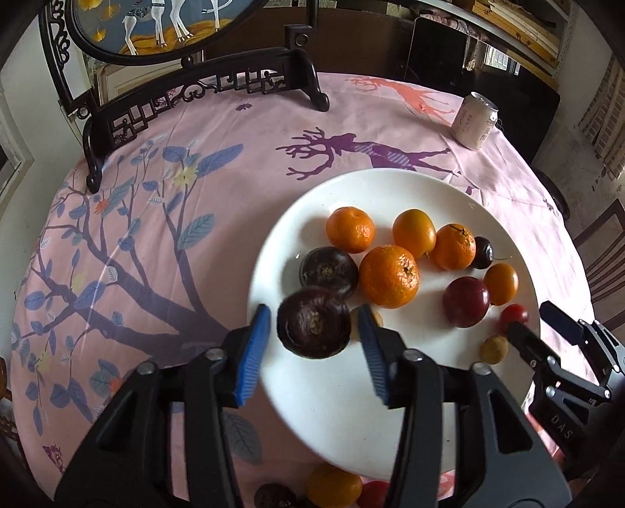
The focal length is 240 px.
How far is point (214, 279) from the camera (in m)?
0.18
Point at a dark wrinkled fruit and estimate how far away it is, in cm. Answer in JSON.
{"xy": [484, 256], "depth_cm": 17.6}
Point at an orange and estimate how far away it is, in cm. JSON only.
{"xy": [389, 270], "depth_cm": 14.8}
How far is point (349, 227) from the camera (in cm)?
17.1
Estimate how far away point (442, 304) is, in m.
0.17
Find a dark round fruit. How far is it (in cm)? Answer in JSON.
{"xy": [313, 318], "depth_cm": 10.8}
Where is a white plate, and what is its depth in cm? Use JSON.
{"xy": [328, 403], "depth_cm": 13.2}
